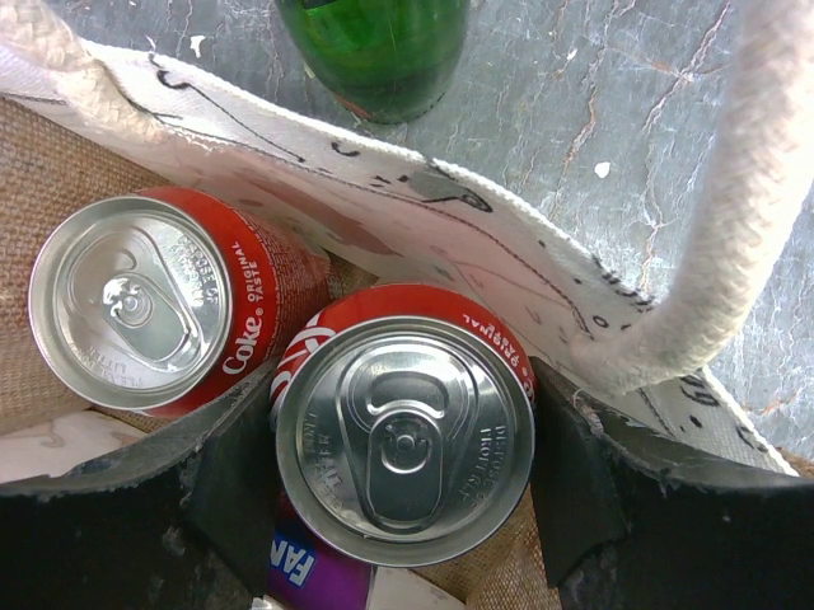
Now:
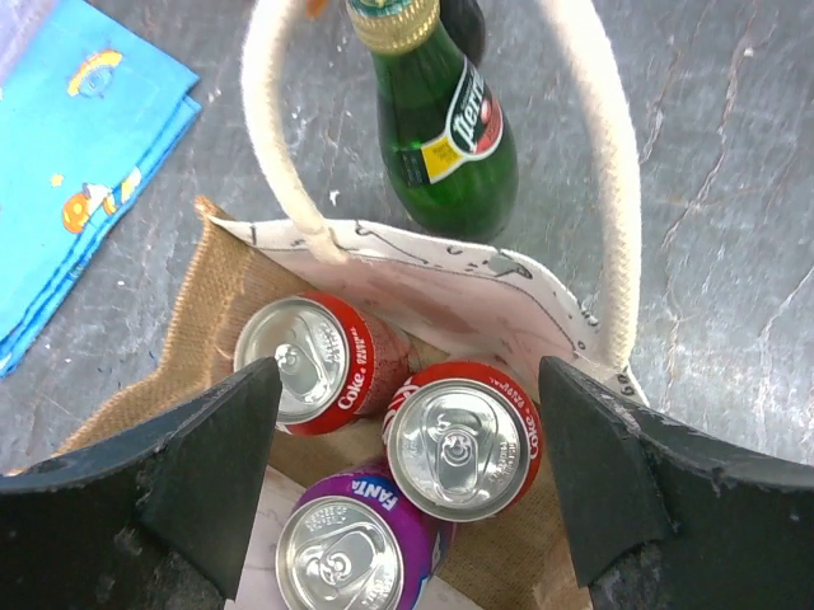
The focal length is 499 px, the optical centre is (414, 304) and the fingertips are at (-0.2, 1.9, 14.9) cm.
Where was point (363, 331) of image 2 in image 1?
[253, 247]
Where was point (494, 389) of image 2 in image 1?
[471, 334]
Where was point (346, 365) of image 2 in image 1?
[229, 305]
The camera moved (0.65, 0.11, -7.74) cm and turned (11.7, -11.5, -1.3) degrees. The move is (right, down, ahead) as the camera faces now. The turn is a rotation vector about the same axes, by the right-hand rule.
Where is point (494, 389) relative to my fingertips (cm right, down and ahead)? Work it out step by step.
Match in image 1: (471, 334)
Lens distortion: small
Without the rotation = (471, 334) rotated by (-11.7, 11.5, 1.3) degrees = (579, 446)
Shift in x = 579 - 494 = 85 px
Pixels from centre = 579 - 414 = 165 px
Depth = (focal length * move right - pixels from centre * move ahead) / shift = (499 * 0.65 - 165 * (-7.74)) / 85 = (324.35 - (-1277.1)) / 85 = 1601.45 / 85 = 18.8 cm
Right of the camera = (x - centre x) * depth / focal length = (494 - 414) * 18.8 / 499 = 3.0 cm
Down from the camera = (y - centre y) * depth / focal length = (389 - 304) * 18.8 / 499 = 3.2 cm
Offset = (right, down, depth) - fingertips = (3.0, 3.2, 18.8) - (-0.2, 1.9, 14.9) = (3.2, 1.3, 3.9) cm
Between the fingers? no
